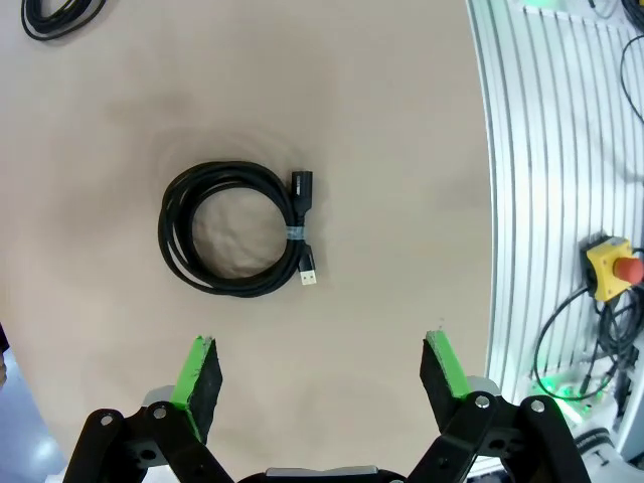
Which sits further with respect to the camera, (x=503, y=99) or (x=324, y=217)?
(x=503, y=99)

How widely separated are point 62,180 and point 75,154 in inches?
1.26

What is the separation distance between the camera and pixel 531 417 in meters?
0.082

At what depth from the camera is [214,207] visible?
31.2cm

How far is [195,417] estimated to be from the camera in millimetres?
104

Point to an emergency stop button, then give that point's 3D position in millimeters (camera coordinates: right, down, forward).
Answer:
(618, 270), at (435, 32, 408)

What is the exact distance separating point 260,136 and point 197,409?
9.46 inches

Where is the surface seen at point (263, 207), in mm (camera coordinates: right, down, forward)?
(-51, -35, 312)

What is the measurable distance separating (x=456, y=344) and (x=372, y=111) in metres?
0.240

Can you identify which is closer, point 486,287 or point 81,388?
point 486,287

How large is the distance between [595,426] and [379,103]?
0.601 metres

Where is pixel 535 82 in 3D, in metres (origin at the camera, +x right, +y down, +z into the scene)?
(0.302, -0.234, 0.415)

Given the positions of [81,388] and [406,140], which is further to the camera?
[81,388]

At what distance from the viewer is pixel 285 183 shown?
307 mm

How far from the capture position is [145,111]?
290mm

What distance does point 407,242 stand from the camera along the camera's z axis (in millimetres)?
320

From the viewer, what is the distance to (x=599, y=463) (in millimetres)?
361

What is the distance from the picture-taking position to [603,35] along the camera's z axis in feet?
1.271
